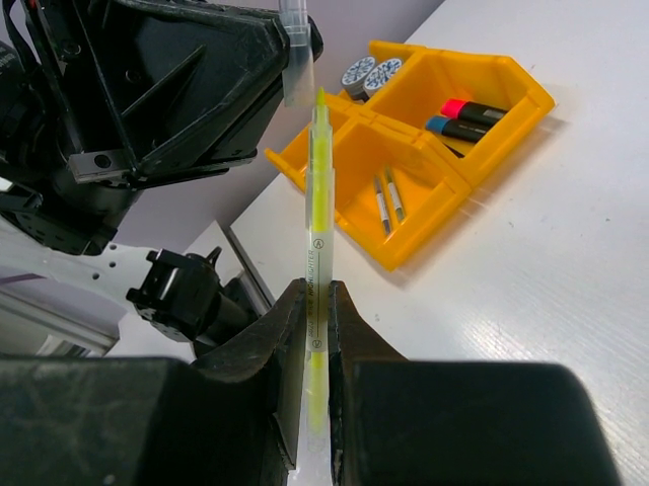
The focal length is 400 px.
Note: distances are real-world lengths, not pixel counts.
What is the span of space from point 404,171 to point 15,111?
0.394 m

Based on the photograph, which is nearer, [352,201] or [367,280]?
[367,280]

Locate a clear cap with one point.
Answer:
(294, 57)

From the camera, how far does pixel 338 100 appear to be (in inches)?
22.11

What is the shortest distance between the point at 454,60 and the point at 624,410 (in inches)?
15.01

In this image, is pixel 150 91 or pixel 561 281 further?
pixel 561 281

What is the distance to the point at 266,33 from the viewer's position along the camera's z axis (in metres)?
0.113

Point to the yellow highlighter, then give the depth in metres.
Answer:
[318, 253], 0.135 metres

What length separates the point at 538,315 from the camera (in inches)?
12.45

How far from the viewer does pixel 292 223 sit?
60.1cm

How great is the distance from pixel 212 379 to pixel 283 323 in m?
0.067

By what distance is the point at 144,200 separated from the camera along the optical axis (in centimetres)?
68.2

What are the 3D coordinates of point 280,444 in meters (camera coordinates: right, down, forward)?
(-0.008, 0.031, 0.060)

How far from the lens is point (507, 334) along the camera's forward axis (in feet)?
1.059

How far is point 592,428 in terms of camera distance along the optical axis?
32mm

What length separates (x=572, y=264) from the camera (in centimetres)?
32.3

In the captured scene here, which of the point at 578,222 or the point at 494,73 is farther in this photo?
the point at 494,73

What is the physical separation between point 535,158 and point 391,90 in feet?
0.638

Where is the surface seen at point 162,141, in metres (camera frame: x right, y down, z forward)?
(-0.068, -0.040, 0.158)
